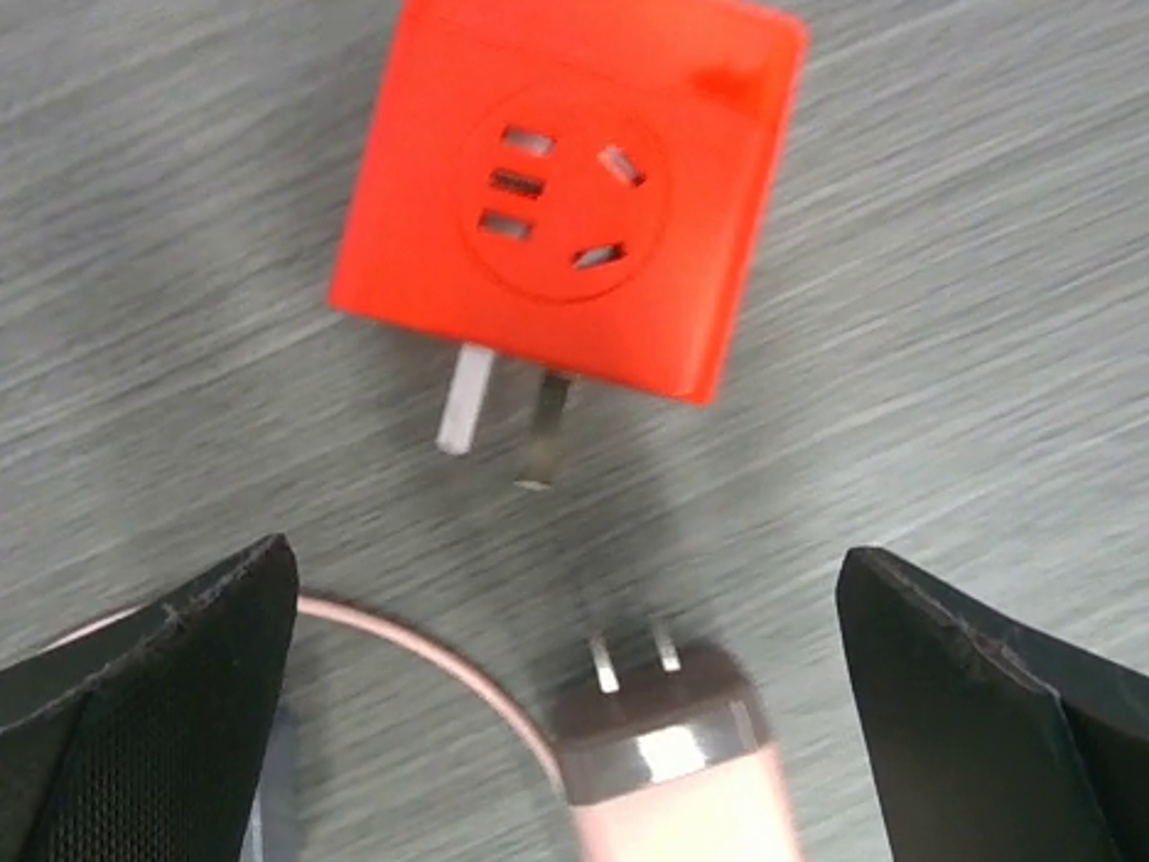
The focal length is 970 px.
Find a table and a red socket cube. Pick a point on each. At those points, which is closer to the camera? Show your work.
Table: at (1088, 222), depth ≈ 20.6 cm
Red socket cube: at (568, 185), depth ≈ 14.0 cm
Depths: 14.0 < 20.6
Closer to the camera: red socket cube
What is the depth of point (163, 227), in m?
0.192
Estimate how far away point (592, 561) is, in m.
0.203
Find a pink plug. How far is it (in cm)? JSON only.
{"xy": [676, 811], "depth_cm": 18.0}
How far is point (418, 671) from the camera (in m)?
0.202
